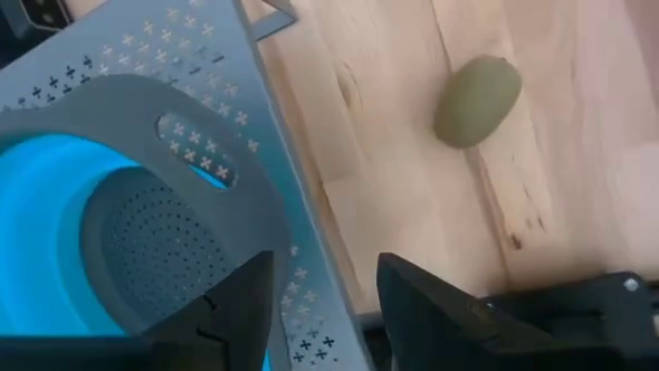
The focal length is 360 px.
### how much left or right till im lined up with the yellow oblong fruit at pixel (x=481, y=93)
Best guess: 4.8 inches right.

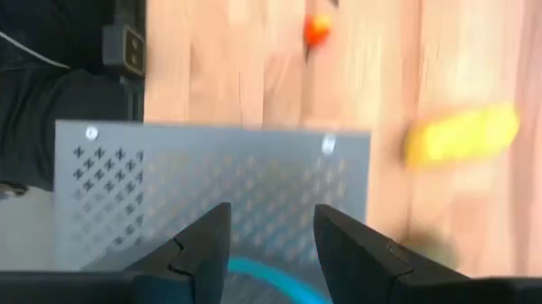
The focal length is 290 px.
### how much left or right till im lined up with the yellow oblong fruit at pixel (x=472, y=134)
Best guess: 8.6 inches right.

